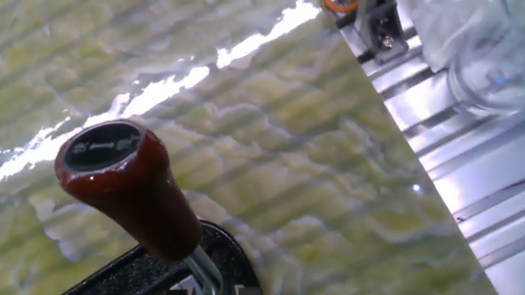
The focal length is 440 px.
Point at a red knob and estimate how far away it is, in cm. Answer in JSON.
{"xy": [112, 165], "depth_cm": 17.9}
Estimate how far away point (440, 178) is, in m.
0.371
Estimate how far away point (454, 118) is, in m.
0.378
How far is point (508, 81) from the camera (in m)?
0.365
